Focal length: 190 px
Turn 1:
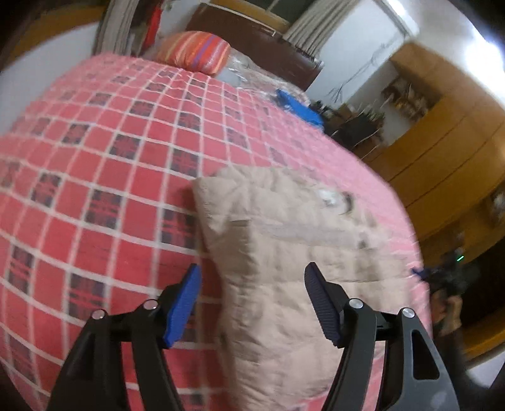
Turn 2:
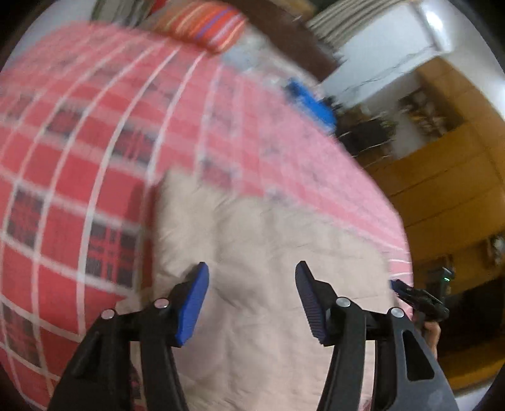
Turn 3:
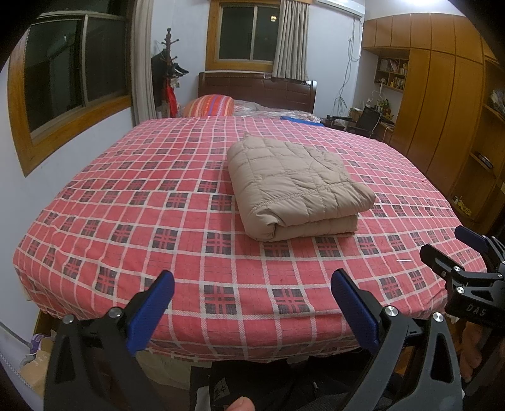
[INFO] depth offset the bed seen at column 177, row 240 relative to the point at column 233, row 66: -184.9 cm
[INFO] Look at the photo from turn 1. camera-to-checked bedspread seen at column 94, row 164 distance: 16.3 cm
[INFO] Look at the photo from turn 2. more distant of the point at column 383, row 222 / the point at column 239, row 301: The point at column 383, row 222
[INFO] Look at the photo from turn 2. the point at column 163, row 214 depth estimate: 12.4 cm
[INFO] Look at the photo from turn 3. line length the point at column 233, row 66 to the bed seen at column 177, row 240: 279.3 cm
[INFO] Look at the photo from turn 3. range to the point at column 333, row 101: 230.2 cm
